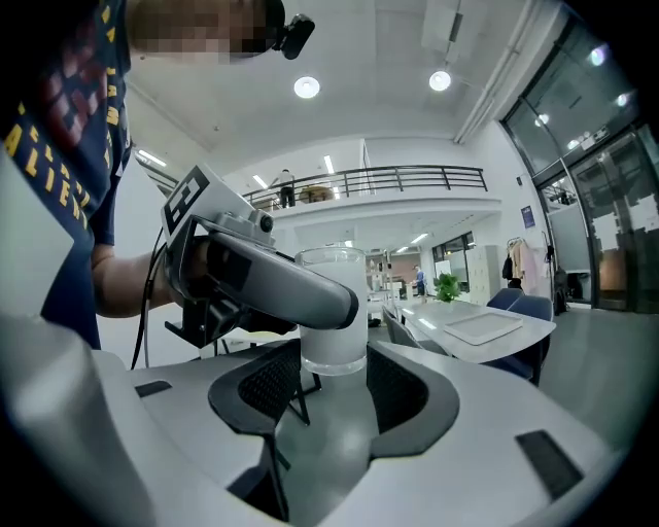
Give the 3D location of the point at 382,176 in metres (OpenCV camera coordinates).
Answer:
(1.286, -2.192, 3.413)

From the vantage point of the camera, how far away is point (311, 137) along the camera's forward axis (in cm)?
362.4

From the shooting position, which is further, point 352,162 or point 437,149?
point 352,162

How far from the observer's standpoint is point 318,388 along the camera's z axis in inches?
53.66

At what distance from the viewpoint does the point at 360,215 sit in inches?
126.04

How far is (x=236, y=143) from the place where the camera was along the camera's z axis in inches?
142.92

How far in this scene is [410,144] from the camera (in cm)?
345.1

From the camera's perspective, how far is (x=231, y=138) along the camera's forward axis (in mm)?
3463

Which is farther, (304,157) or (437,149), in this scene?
(304,157)

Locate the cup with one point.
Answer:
(336, 348)

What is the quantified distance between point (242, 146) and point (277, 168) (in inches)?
70.08

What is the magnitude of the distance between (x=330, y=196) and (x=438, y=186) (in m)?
2.784

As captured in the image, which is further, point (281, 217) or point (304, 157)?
point (304, 157)

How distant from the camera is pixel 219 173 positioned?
4.260 meters

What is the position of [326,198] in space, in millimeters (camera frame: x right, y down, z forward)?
(-88, -1749, 3839)

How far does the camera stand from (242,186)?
238.01 inches

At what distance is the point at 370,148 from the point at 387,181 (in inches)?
50.25

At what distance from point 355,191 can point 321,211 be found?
3.414 ft
